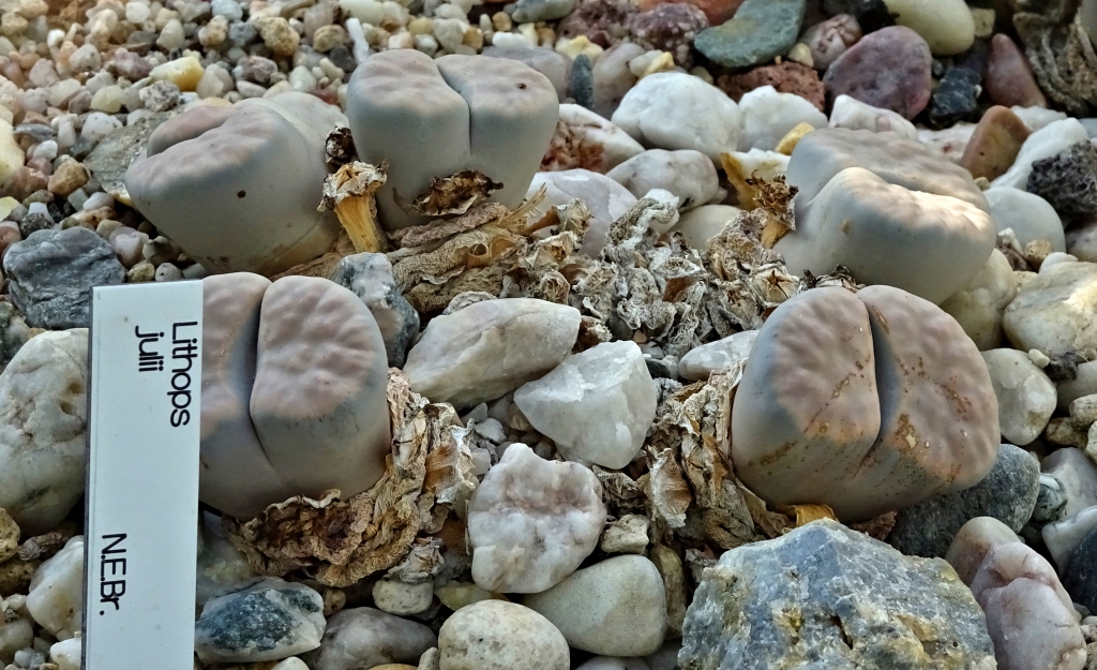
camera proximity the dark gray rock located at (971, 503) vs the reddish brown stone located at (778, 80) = dark gray rock
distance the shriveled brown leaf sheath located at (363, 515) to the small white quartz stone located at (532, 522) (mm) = 19
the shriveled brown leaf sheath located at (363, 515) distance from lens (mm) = 154
